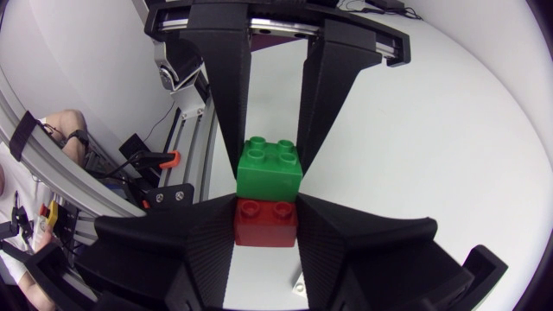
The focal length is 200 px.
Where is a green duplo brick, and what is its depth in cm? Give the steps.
Position in the image: (270, 176)
Edges: (239, 165), (301, 173)
Span in the image = √((301 − 239)² + (173 − 165)²) = 63 px
True span ≈ 3.0 cm
Depth = focal length × true span / span in the image = 200 × 3.0 / 63 = 9.5 cm
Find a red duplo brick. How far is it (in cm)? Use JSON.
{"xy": [265, 219], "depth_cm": 9.3}
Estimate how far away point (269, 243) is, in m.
0.096
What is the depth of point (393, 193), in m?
0.219
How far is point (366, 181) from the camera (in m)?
0.241
